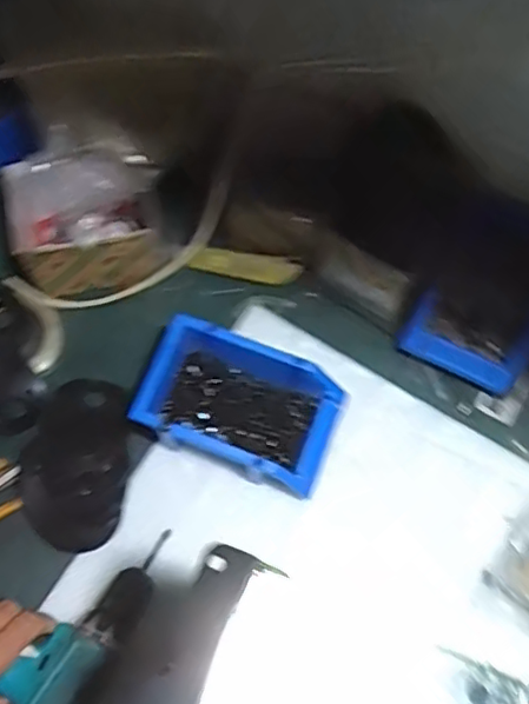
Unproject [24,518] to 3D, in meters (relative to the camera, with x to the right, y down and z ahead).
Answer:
(-0.235, 0.163, 0.654)

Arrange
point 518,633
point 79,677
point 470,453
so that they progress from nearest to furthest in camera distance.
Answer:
point 79,677 → point 518,633 → point 470,453

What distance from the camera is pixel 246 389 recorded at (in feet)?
2.310

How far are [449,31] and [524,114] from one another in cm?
10.6

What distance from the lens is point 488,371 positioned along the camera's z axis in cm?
70.1

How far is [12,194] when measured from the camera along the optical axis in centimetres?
70.8

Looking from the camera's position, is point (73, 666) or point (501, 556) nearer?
point (73, 666)

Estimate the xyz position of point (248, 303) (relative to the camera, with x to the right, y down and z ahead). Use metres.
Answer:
(-0.018, -0.052, 0.759)

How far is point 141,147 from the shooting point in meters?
0.677

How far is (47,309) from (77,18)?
0.317 meters

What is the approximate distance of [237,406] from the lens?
2.267 ft

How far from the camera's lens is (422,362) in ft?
2.366

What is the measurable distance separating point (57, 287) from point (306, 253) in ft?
0.881

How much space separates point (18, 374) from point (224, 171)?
0.288 metres

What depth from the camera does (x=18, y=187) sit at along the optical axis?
706 millimetres

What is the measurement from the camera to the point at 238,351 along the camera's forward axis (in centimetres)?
66.0

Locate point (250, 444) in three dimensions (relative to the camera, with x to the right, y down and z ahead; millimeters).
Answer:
(-14, 92, 675)

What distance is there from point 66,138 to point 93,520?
0.361 metres

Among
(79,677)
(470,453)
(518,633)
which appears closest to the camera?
(79,677)

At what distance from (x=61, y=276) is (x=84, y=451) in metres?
0.185

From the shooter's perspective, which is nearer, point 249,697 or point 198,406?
point 249,697

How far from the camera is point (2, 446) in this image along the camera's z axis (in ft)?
2.262

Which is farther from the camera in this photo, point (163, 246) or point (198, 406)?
point (163, 246)
